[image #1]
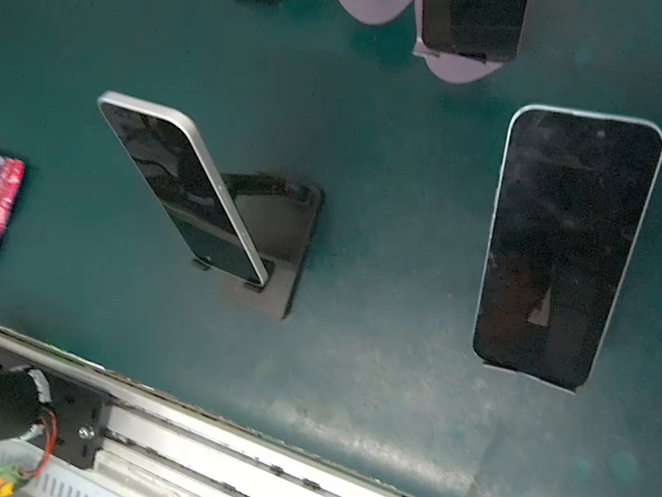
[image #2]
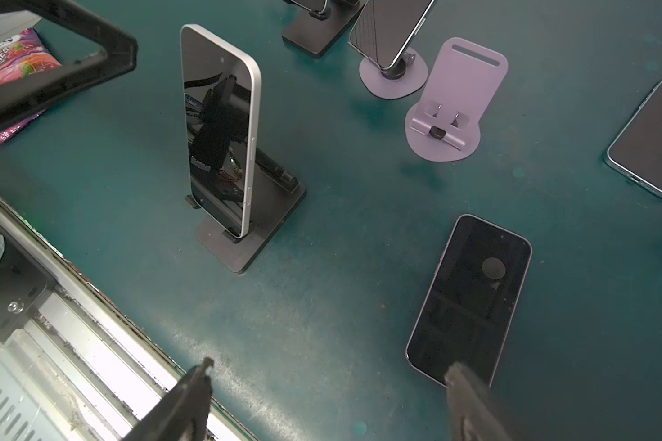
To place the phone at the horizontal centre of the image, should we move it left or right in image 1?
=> Left
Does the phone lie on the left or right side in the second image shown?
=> Right
